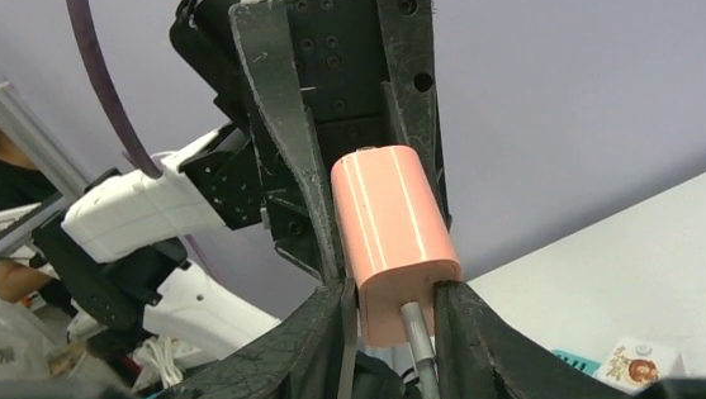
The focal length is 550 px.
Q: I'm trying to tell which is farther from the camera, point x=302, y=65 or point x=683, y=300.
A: Point x=683, y=300.
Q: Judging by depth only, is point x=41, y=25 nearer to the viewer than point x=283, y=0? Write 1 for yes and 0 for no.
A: 0
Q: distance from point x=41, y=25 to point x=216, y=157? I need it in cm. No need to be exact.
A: 43 cm.
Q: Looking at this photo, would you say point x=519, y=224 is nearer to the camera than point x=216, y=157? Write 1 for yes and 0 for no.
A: 0
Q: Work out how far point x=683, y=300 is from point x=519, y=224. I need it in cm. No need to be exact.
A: 26 cm.
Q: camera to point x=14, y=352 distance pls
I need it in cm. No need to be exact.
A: 218 cm.
